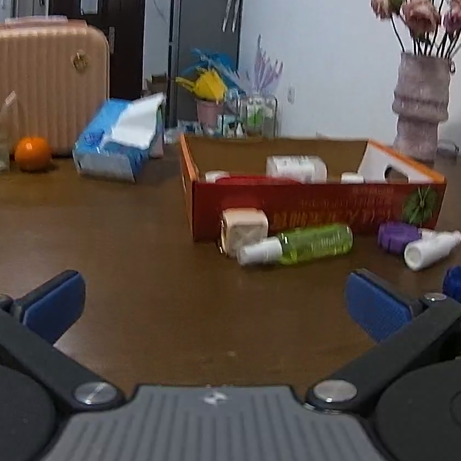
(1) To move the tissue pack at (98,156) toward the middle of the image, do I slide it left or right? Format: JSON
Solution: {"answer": "right"}
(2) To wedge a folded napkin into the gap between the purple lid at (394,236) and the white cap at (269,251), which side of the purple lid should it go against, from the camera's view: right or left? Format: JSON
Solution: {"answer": "left"}
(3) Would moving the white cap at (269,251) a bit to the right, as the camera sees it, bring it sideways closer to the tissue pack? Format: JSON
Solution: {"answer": "no"}
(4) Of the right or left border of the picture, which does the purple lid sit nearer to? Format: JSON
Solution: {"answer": "right"}
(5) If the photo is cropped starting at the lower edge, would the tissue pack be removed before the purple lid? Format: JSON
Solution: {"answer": "no"}
